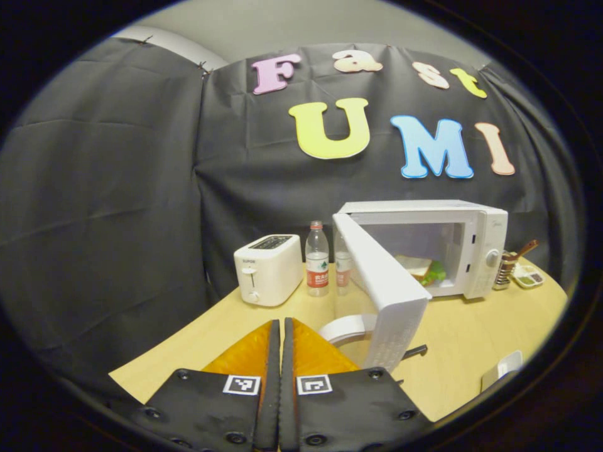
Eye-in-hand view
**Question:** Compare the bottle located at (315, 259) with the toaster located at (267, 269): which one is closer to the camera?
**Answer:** the toaster

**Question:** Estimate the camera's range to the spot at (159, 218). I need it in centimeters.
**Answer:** 67 centimeters

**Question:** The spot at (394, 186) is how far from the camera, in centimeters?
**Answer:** 76 centimeters

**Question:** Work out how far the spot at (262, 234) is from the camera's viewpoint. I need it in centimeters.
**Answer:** 89 centimeters

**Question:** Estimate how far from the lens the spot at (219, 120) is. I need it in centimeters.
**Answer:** 84 centimeters

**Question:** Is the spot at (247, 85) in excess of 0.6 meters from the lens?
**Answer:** yes

